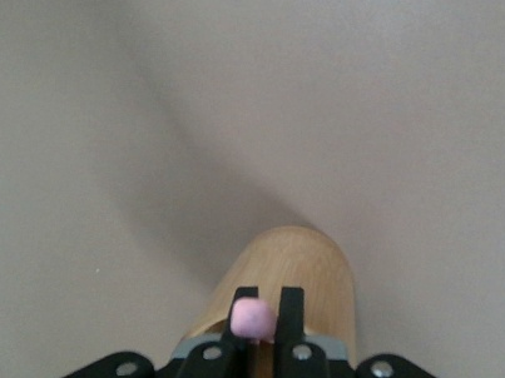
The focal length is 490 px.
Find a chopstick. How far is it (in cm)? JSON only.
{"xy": [253, 316], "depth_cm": 13.8}
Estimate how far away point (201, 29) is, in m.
0.31
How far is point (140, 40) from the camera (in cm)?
31.0
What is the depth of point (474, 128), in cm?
29.9
